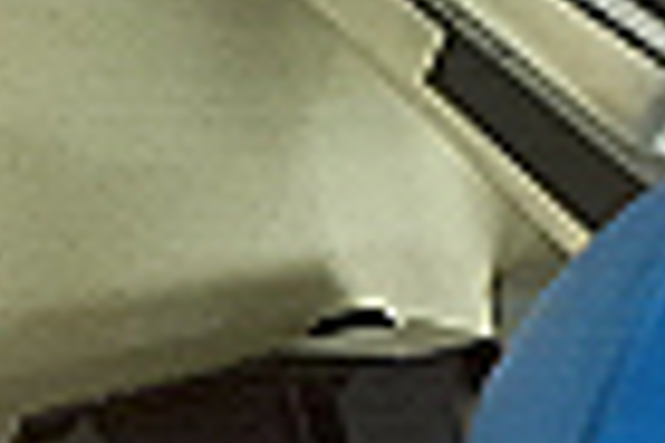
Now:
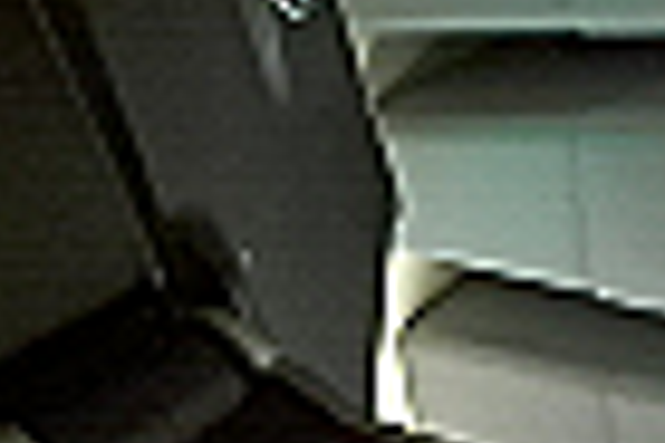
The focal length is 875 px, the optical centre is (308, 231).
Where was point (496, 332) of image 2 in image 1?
out of view
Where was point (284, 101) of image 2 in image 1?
out of view
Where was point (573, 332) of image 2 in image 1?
out of view
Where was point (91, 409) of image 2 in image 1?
out of view
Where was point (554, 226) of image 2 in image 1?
out of view
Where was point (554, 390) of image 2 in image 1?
out of view
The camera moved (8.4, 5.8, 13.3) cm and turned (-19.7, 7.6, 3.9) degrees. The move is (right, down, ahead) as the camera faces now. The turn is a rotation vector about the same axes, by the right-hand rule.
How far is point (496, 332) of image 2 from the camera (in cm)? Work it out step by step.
Match in image 1: out of view, so can't triangulate
Depth by eye ~ 120.5 cm
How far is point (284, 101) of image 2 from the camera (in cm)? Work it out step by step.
Match in image 1: out of view, so can't triangulate
Depth by eye ~ 67.8 cm
